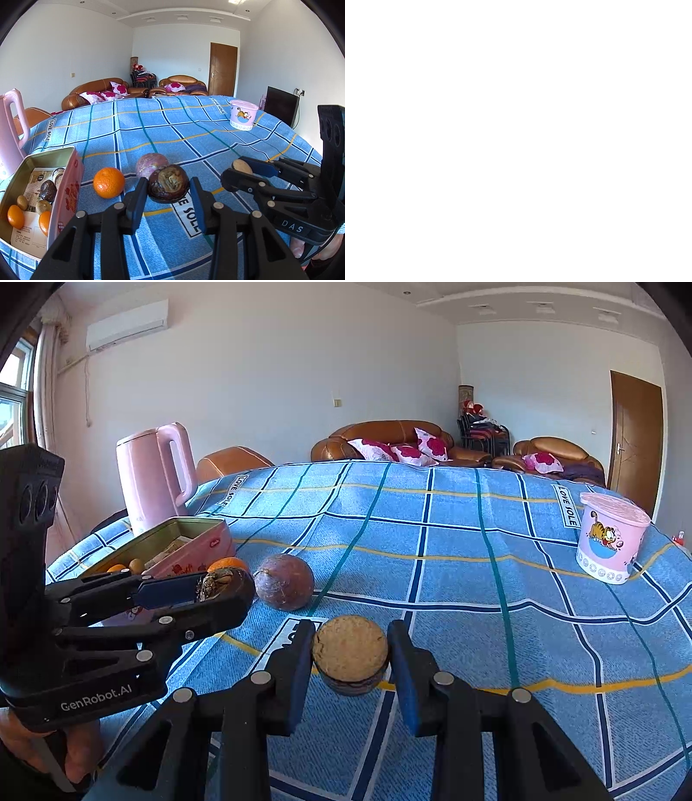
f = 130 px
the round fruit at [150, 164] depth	16.8 centimetres.
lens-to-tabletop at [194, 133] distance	33.3 centimetres.
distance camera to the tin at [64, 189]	12.4 centimetres.
